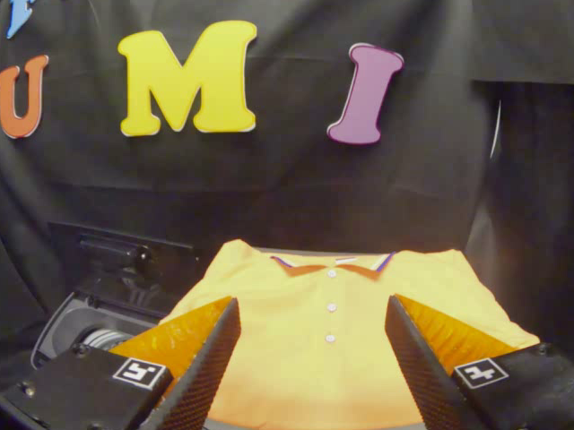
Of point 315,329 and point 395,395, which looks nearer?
point 395,395

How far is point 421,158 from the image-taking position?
0.649m

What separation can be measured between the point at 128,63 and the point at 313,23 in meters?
0.486

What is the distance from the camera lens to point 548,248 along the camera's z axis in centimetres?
40.0

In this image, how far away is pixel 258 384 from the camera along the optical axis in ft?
0.652

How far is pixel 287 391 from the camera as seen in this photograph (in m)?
0.194

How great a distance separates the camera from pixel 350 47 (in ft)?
1.835

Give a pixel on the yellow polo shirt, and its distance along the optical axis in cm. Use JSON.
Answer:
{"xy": [328, 347], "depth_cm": 23.6}

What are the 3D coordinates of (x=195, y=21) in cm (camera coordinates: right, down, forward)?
(-24.3, -52.4, 51.7)

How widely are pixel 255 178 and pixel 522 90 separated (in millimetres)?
701

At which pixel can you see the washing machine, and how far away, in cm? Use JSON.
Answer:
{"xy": [93, 310], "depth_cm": 51.9}

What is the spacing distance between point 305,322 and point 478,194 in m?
0.599

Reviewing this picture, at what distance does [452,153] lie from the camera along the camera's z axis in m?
0.606

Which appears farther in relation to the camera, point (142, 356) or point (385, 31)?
point (385, 31)

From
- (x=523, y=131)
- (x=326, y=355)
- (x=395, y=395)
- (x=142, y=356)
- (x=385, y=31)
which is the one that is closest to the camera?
(x=142, y=356)

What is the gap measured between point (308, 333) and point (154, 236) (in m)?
0.717

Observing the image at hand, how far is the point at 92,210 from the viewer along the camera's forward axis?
0.797 metres

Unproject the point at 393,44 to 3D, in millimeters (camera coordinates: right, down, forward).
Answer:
(248, -470, 545)

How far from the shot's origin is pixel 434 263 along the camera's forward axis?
1.101 ft
